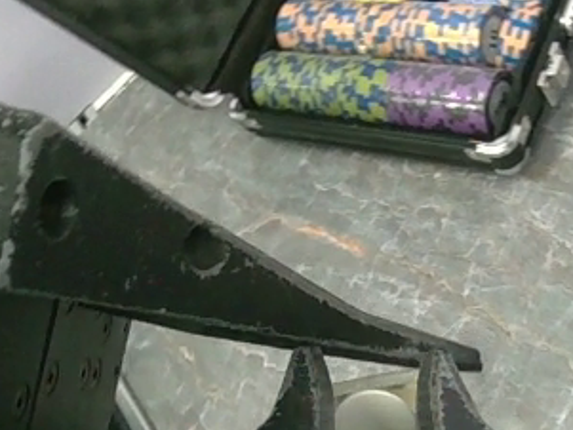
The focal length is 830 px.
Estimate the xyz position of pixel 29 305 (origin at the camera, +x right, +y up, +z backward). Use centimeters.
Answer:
(-4.0, -1.5, -13.7)

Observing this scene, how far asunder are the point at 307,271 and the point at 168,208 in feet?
1.248

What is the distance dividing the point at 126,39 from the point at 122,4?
2.1 centimetres

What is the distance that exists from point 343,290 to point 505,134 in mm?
131

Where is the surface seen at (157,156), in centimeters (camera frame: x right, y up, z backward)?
(-9.3, 4.2, -63.0)

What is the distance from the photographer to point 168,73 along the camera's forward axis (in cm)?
55.9

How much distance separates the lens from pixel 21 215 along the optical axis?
10.3 cm

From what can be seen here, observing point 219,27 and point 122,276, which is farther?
point 219,27

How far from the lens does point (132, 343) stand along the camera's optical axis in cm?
55.4

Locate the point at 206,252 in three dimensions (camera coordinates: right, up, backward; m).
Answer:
(-0.012, -0.006, -0.136)

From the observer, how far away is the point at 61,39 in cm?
72.3

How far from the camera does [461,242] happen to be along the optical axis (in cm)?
45.6

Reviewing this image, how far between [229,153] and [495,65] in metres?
0.208

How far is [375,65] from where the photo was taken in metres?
0.492

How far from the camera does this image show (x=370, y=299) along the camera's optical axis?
0.471 meters

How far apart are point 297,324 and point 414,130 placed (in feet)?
1.141

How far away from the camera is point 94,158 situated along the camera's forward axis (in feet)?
0.371

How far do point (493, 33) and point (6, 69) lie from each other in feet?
1.386

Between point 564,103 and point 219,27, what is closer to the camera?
point 564,103

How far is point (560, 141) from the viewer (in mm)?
453

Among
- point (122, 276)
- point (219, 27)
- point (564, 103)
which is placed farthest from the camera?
point (219, 27)

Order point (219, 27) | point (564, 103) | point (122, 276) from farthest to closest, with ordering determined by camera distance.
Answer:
point (219, 27) → point (564, 103) → point (122, 276)
